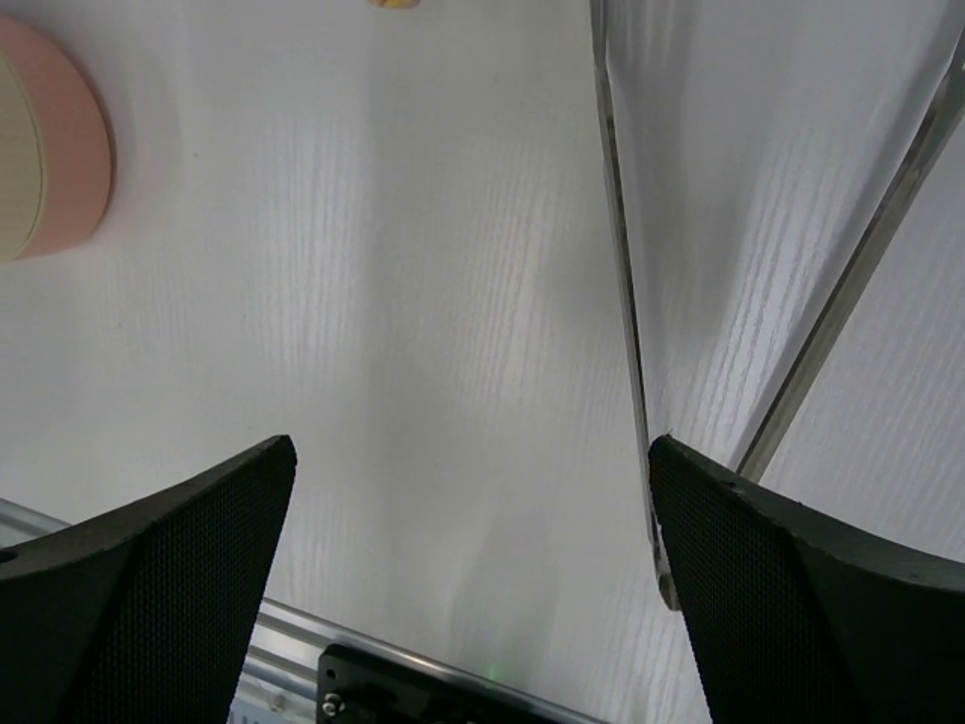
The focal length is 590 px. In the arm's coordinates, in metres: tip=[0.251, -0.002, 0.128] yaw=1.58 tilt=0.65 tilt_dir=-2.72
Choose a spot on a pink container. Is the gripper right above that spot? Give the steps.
Pink container: pixel (62, 104)
Where the gripper would land: (550, 341)
Error right in the image ≈ -0.223 m
Error up in the image ≈ 0.101 m
Image right, in the arm's axes = (cos(yaw), sin(yaw)) = (cos(1.58), sin(1.58)) = (-0.009, 1.000)
Image up, in the arm's axes = (-sin(yaw), cos(yaw)) = (-1.000, -0.009)
Move = error right · image right + error up · image up = -0.223 · (-0.009, 1.000) + 0.101 · (-1.000, -0.009) = (-0.099, -0.224) m
Goal = tip + move = (0.251, -0.002) + (-0.099, -0.224) = (0.152, -0.226) m
Distance to move = √((-0.099)² + (-0.224)²) = 0.245 m
Lined up (within 0.02 m)? 0.245 ≥ 0.02, so no
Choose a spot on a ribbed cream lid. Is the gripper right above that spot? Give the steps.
Ribbed cream lid: pixel (21, 222)
Where the gripper would land: (550, 341)
Error right in the image ≈ -0.236 m
Error up in the image ≈ 0.049 m
Image right, in the arm's axes = (cos(yaw), sin(yaw)) = (cos(1.58), sin(1.58)) = (-0.009, 1.000)
Image up, in the arm's axes = (-sin(yaw), cos(yaw)) = (-1.000, -0.009)
Move = error right · image right + error up · image up = -0.236 · (-0.009, 1.000) + 0.049 · (-1.000, -0.009) = (-0.047, -0.236) m
Goal = tip + move = (0.251, -0.002) + (-0.047, -0.236) = (0.204, -0.238) m
Distance to move = √((-0.047)² + (-0.236)²) = 0.241 m
Lined up (within 0.02 m)? 0.241 ≥ 0.02, so no
